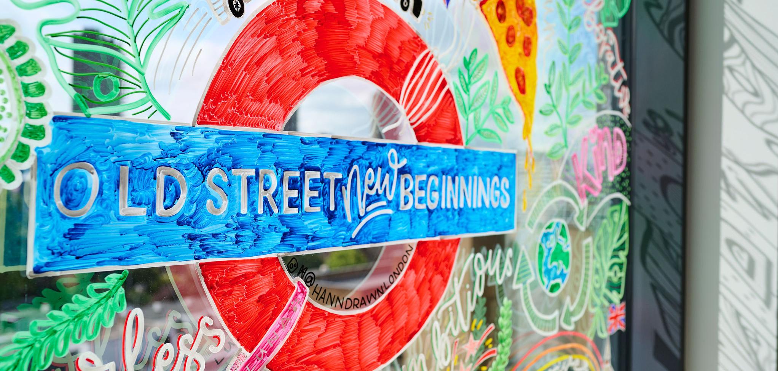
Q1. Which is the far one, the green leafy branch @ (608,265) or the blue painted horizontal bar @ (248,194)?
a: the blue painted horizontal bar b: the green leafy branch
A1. b

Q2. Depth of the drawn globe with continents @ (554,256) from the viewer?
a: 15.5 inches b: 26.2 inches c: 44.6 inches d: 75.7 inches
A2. c

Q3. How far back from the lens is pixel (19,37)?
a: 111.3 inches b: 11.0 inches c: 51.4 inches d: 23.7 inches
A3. d

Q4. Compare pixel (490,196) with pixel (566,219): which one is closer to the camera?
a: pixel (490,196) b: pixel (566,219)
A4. a

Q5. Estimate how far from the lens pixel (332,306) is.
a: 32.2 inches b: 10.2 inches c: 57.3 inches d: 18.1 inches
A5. a

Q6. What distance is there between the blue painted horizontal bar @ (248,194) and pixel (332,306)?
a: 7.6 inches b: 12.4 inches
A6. a

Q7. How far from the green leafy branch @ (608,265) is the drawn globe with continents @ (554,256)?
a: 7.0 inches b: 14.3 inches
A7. a

